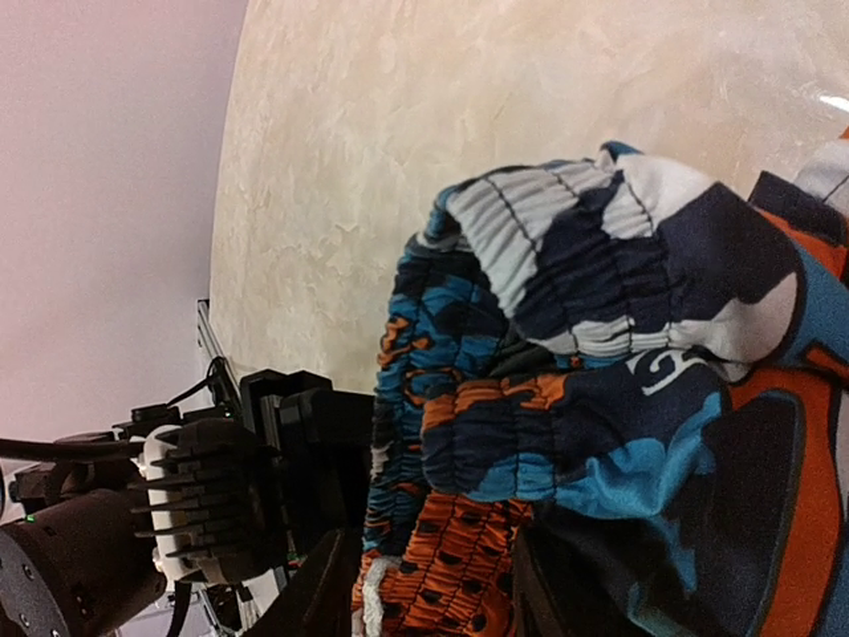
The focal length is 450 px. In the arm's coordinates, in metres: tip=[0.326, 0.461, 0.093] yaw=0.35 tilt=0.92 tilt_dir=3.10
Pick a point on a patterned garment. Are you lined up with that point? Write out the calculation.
Patterned garment: at (677, 445)
Where the gripper would land if lowered vertically: (613, 445)
Offset right in the image ≈ 0.044 m
Offset up in the image ≈ 0.034 m
Image right, in the arm's axes = (cos(yaw), sin(yaw)) = (cos(0.35), sin(0.35)) = (0.939, 0.343)
Image up, in the arm's axes = (-sin(yaw), cos(yaw)) = (-0.343, 0.939)
Move = offset right × image right + offset up × image up = 0.044 × (0.939, 0.343) + 0.034 × (-0.343, 0.939) = (0.030, 0.047) m
Target = tip + move = (0.326, 0.461) + (0.030, 0.047) = (0.356, 0.508) m
Length of the move = √(0.030² + 0.047²) = 0.056 m
Lined up (within 0.02 m)? 0.056 ≥ 0.02, so no
